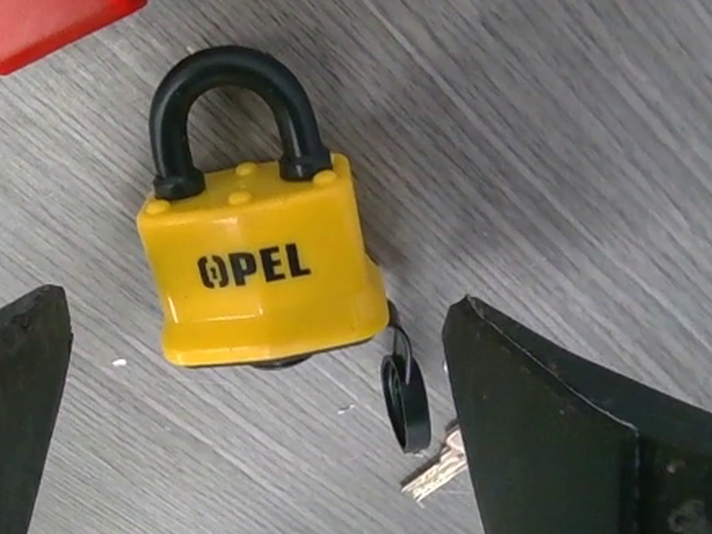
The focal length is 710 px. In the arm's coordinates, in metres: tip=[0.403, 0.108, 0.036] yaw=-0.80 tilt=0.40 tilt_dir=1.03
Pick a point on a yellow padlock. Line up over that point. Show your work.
Yellow padlock: pixel (260, 258)
Spot straight below the gripper: (255, 304)
Gap right in the picture: about 0.002 m
Gap up in the picture: about 0.013 m
Picture right, in the arm's axes = (cos(yaw), sin(yaw)) = (cos(-0.80), sin(-0.80)) = (0.697, -0.717)
Picture up, in the arm's axes = (-sin(yaw), cos(yaw)) = (0.717, 0.697)
Move = gap right * picture right + gap up * picture up = 0.002 * (0.697, -0.717) + 0.013 * (0.717, 0.697) = (0.011, 0.008) m
Goal = tip + move = (0.403, 0.108) + (0.011, 0.008) = (0.414, 0.116) m
Length of the move = sqrt(0.011^2 + 0.008^2) = 0.014 m
Lined up to begin with (within 0.02 m)? 0.014 < 0.02, so yes
